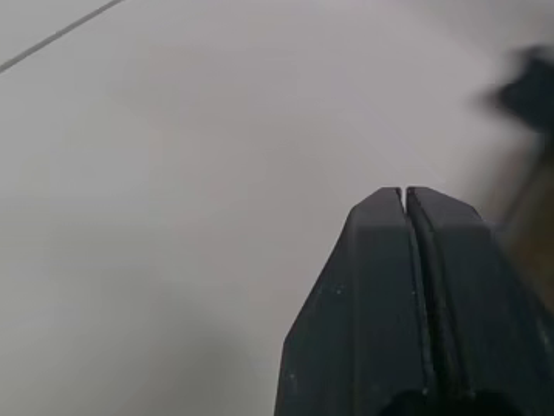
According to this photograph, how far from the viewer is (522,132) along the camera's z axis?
16.2 cm

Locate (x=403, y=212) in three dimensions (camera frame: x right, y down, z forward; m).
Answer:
(0.017, 0.001, 0.080)

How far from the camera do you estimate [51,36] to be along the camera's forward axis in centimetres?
17.7

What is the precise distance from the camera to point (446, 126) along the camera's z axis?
0.162 meters

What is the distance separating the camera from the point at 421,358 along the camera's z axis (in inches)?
2.39

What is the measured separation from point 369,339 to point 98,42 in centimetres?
14.2

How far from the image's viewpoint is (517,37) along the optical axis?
185 mm

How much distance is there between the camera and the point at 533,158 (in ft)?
0.517

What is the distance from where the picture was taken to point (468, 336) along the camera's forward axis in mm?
61

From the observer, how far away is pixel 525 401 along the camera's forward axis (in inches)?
2.21

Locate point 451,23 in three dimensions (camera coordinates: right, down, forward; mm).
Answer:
(56, -59, 187)

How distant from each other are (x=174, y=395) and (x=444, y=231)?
6.2cm

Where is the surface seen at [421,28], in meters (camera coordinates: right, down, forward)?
(0.046, -0.057, 0.185)

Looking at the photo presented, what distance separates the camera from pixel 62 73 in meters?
0.170
